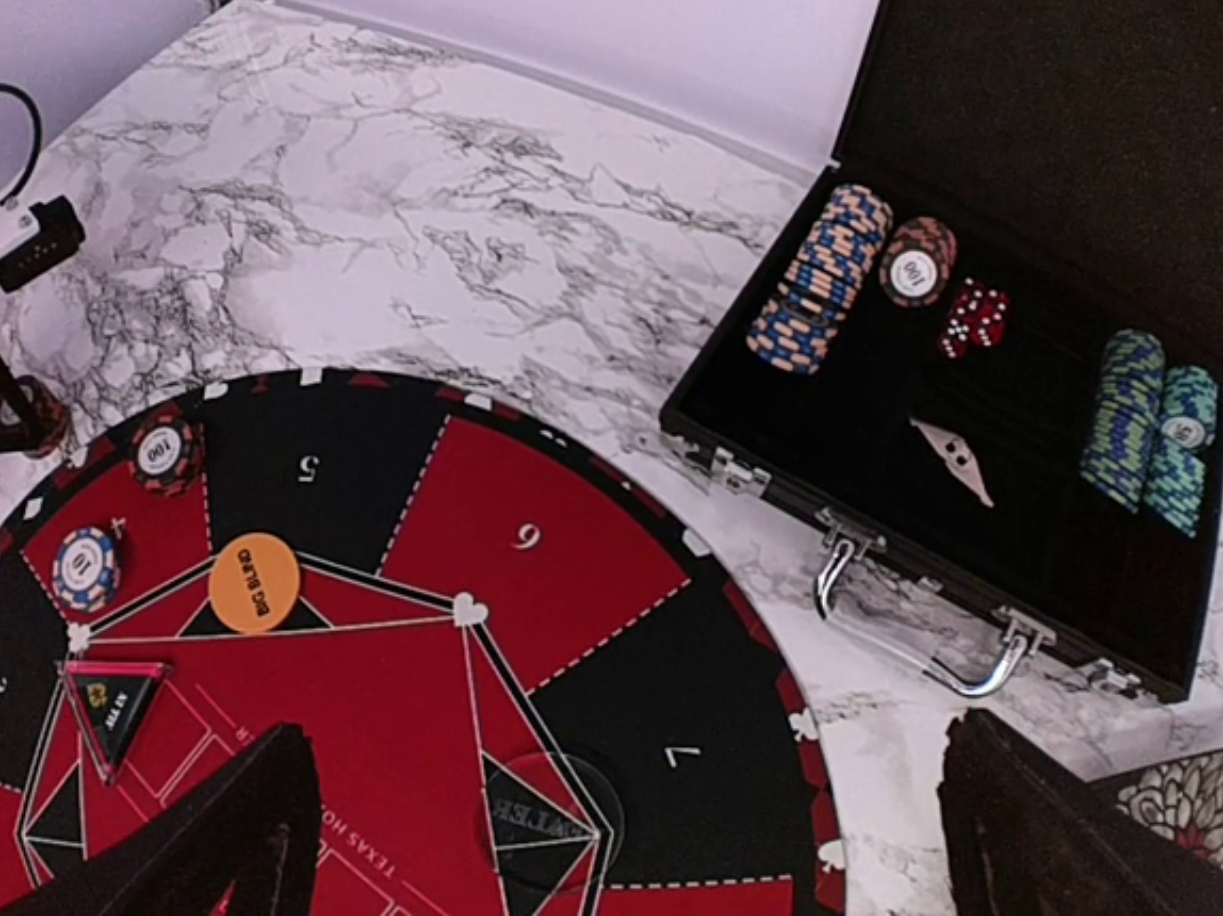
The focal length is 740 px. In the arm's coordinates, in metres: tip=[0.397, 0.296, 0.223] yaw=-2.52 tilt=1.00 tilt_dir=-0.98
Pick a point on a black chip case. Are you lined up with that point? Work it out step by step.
Black chip case: at (1070, 107)
Spot straight below the gripper: (607, 792)
Error right in the picture ≈ 0.235 m
Error up in the picture ≈ 0.282 m
Picture right, in the arm's axes = (cos(yaw), sin(yaw)) = (cos(-2.52), sin(-2.52)) = (-0.813, -0.582)
Picture up, in the arm's axes = (-sin(yaw), cos(yaw)) = (0.582, -0.813)
Move = error right * picture right + error up * picture up = 0.235 * (-0.813, -0.582) + 0.282 * (0.582, -0.813) = (-0.027, -0.366) m
Target = tip + move = (0.397, 0.296) + (-0.027, -0.366) = (0.370, -0.070) m
Length of the move = sqrt((-0.027)^2 + (-0.366)^2) = 0.367 m
Lined up (within 0.02 m)? 0.367 >= 0.02, so no
